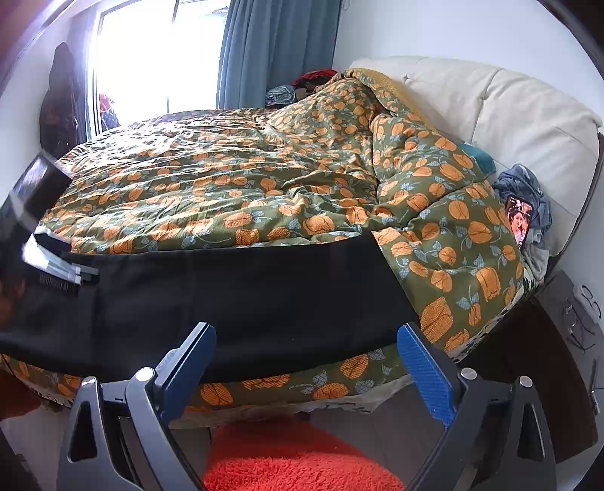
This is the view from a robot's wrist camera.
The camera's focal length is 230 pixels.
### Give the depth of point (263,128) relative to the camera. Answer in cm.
Roughly 90.9 centimeters

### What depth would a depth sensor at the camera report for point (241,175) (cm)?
Roughly 47.8 centimeters

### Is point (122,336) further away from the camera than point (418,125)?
No

